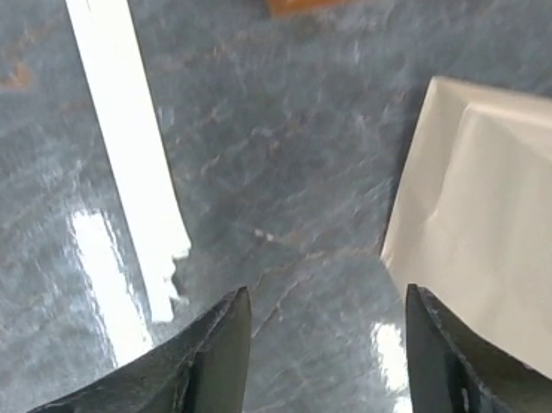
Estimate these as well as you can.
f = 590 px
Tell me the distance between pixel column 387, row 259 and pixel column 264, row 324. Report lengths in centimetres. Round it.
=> approx 9 centimeters
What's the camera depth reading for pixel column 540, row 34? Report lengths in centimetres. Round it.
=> 37 centimeters or so.
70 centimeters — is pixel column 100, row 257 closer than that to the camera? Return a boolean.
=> true
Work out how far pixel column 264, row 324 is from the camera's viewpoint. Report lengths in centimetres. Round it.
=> 36 centimeters or so.
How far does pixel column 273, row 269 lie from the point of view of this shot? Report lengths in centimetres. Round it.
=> The camera is 36 centimeters from pixel column 273, row 269.
